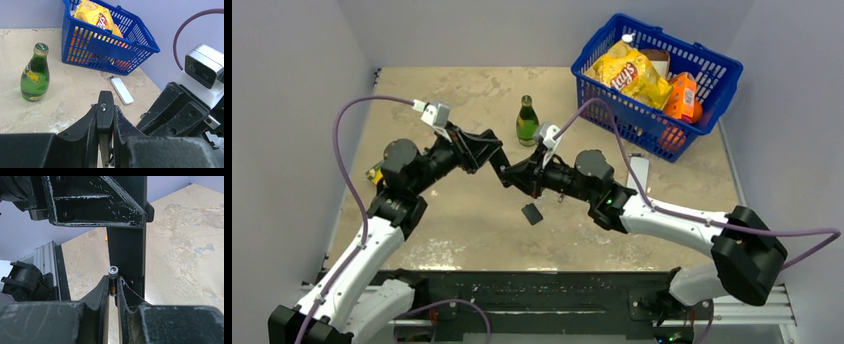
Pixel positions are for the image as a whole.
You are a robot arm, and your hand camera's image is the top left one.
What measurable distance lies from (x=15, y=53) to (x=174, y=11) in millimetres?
703

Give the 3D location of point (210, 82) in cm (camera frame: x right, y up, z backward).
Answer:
(11.1, 0.3, -15.5)

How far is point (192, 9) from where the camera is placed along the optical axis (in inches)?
23.99

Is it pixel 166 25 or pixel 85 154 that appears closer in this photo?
pixel 85 154

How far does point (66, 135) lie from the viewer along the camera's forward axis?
0.069 meters

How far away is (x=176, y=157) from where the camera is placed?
30 mm

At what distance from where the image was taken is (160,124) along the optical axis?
0.182 meters

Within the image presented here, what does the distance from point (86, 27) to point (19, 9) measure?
0.956ft

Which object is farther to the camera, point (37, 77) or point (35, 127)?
point (35, 127)

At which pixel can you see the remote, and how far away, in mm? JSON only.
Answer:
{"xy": [122, 91], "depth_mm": 593}

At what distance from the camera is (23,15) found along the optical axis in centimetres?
51.7

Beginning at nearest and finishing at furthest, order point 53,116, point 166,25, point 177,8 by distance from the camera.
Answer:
point 53,116 → point 177,8 → point 166,25

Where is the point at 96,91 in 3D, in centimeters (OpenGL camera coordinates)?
(-7.0, -2.5, -54.0)

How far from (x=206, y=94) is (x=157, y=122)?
70 mm

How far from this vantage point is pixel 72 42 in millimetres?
472

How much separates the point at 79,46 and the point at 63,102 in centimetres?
20.4

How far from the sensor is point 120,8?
658mm

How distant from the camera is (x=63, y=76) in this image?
50.3 centimetres
